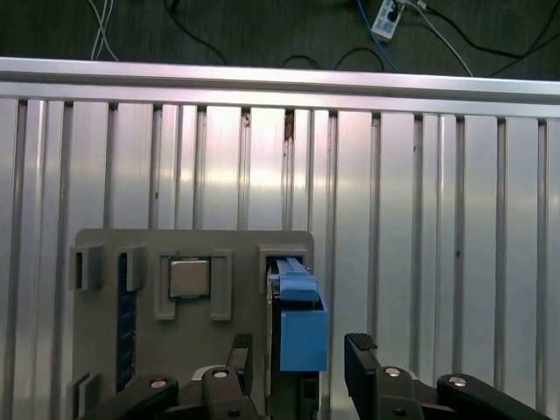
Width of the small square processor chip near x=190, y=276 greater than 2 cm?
Yes
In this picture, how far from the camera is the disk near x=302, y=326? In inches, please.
6 in
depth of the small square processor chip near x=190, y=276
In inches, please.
11 in
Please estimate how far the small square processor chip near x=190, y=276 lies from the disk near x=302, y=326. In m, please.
0.16 m
